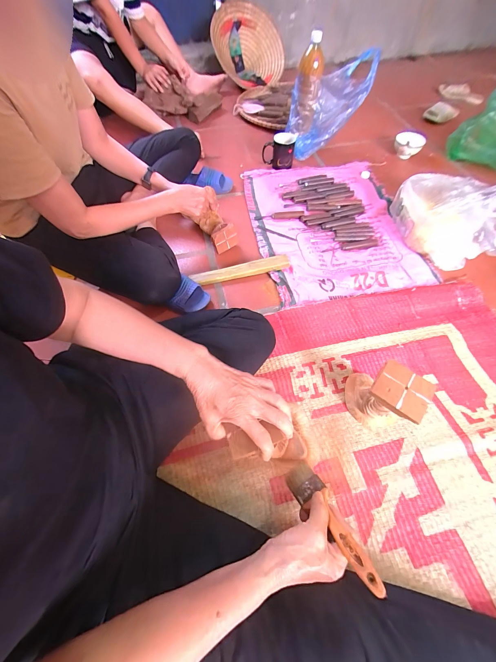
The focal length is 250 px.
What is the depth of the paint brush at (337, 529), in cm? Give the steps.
Opposite edges: (297, 463), (380, 599)
True size parallel to the image plane ≈ 21.6 cm
Apparent size = √((380 − 297)² + (599 − 463)²) = 159 px
Depth = focal length × true size / apparent size = 250 × 21.6 / 159 = 34.0 cm
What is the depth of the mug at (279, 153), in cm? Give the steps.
Opposite edges: (279, 132), (279, 169)
True size parallel to the image plane ≈ 13.8 cm
Apparent size = 169 − 132 = 37 px
Depth = focal length × true size / apparent size = 250 × 13.8 / 37 = 93.2 cm
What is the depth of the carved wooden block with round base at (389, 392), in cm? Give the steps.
Opposite edges: (344, 392), (435, 392)
True size parallel to the image plane ≈ 16.8 cm
Apparent size = 435 − 344 = 91 px
Depth = focal length × true size / apparent size = 250 × 16.8 / 91 = 46.2 cm
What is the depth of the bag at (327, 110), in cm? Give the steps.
Opposite edges: (374, 47), (290, 131)
True size parallel to the image plane ≈ 42.5 cm
Apparent size = √((374 − 290)² + (131 − 47)²) = 119 px
Depth = focal length × true size / apparent size = 250 × 42.5 / 119 = 89.3 cm
